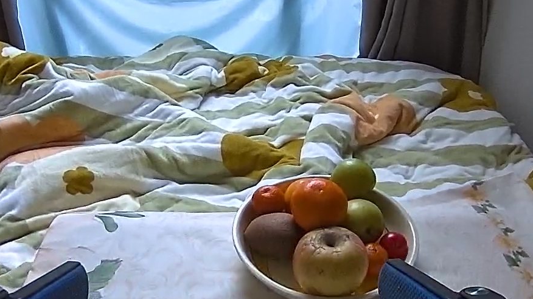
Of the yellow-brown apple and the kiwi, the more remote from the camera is the kiwi.
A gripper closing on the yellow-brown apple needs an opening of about 0.07 metres.
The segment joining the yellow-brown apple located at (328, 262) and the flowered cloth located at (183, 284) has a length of 0.15 metres.
